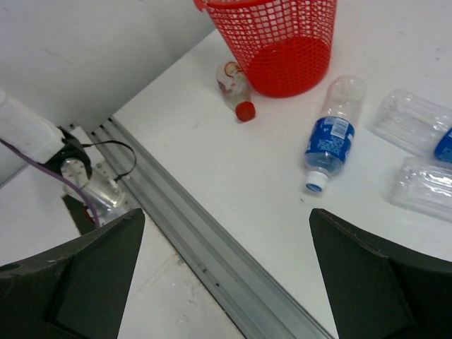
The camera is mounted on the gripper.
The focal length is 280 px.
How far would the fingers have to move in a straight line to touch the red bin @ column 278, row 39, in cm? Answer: 39.9 cm
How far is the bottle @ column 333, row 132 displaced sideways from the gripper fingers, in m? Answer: Right: 0.162 m
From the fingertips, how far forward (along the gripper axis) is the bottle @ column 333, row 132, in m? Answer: 0.241 m
